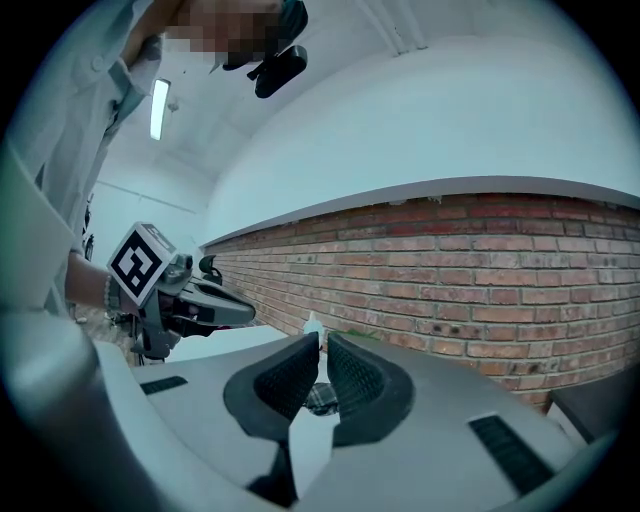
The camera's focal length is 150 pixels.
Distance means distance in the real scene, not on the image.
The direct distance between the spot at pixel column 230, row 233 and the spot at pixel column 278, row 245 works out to 30.8in.
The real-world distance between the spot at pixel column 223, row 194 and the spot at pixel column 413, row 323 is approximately 110.7in.
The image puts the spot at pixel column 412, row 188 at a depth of 18.4in.
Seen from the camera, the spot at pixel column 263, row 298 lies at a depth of 43.0in.
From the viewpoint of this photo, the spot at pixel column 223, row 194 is 83.2in away.
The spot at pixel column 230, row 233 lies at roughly 58.0in from the camera.
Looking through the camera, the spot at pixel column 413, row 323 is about 18.3in away.
